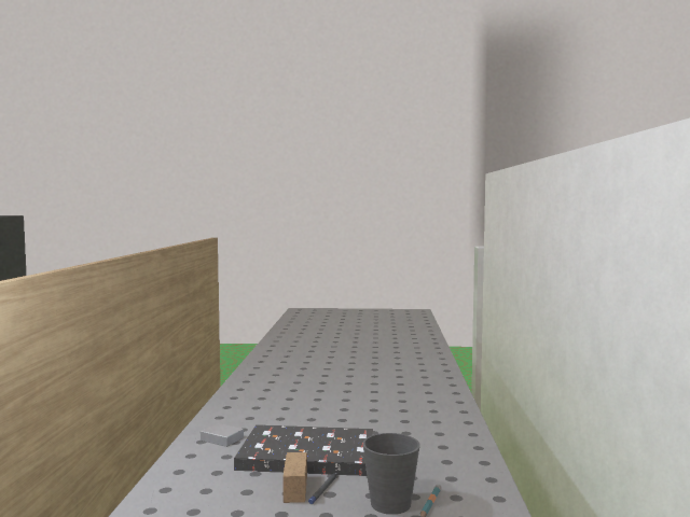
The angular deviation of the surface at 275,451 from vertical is 90°.
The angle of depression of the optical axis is 5°.
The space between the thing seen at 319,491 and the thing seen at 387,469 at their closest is 0.068 m.
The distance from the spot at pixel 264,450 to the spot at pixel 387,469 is 0.249 m.
